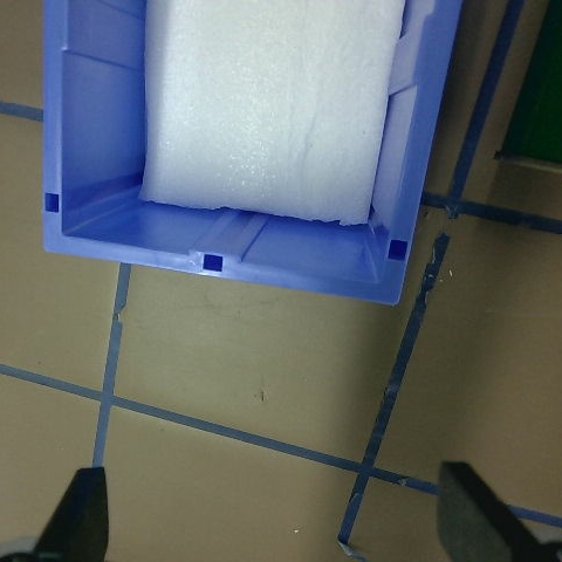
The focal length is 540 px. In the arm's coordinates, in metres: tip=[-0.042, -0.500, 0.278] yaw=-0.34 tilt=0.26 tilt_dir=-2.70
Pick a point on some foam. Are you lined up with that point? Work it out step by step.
Foam: at (267, 96)
Going straight down, the gripper lands at: (308, 254)
Error right in the picture ≈ -0.031 m
Error up in the picture ≈ 0.117 m
Picture right, in the arm's axes = (cos(yaw), sin(yaw)) = (cos(-0.34), sin(-0.34)) = (0.943, -0.333)
Picture up, in the arm's axes = (-sin(yaw), cos(yaw)) = (0.333, 0.943)
Move = error right * picture right + error up * picture up = -0.031 * (0.943, -0.333) + 0.117 * (0.333, 0.943) = (0.010, 0.121) m
Goal = tip + move = (-0.042, -0.500) + (0.010, 0.121) = (-0.032, -0.379) m
Distance to move = sqrt(0.010^2 + 0.121^2) = 0.121 m
Lined up (within 0.02 m)? 0.121 >= 0.02, so no
